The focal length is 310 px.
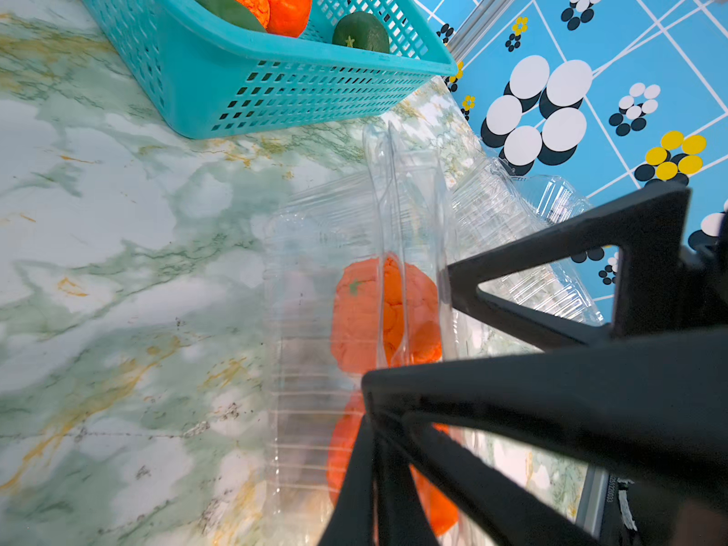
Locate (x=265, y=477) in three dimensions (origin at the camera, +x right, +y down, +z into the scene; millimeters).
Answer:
(-52, 101, 170)

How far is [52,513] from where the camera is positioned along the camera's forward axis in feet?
0.407

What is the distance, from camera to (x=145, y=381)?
0.509 ft

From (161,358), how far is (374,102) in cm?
31.1

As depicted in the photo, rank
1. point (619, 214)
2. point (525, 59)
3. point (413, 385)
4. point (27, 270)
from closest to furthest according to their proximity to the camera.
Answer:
point (413, 385) < point (619, 214) < point (27, 270) < point (525, 59)

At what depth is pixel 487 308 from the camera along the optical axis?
0.122 meters

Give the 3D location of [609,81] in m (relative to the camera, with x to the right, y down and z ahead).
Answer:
(0.456, -0.334, 0.538)

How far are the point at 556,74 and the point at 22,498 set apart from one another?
83.6 cm

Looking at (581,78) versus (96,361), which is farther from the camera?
(581,78)

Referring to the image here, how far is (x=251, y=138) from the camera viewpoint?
0.854ft

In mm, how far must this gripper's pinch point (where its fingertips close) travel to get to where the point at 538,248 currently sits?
79

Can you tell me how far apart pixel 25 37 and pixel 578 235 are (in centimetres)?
30.9

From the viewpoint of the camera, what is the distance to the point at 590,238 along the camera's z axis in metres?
0.097

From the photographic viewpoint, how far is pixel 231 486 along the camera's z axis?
6.28 inches

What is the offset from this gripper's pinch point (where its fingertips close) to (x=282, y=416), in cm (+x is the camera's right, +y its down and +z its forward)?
(-5.0, 3.2, 8.6)

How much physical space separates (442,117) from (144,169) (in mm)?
531

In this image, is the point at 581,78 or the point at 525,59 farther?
the point at 525,59

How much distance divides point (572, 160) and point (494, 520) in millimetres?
722

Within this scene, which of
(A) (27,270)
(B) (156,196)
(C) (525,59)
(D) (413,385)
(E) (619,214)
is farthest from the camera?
(C) (525,59)

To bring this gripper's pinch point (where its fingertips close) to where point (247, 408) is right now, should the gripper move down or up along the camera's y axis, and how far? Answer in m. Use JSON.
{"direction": "down", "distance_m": 0.026}

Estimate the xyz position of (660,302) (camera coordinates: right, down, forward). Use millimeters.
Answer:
(94, 9, 94)

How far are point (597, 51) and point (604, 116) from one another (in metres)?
0.114

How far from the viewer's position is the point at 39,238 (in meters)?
0.151

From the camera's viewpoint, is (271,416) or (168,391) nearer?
(168,391)

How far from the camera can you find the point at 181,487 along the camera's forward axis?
0.487ft

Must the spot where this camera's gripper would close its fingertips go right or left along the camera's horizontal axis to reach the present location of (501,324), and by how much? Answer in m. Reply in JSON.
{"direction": "right", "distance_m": 0.052}

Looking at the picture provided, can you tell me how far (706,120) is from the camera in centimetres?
46.8
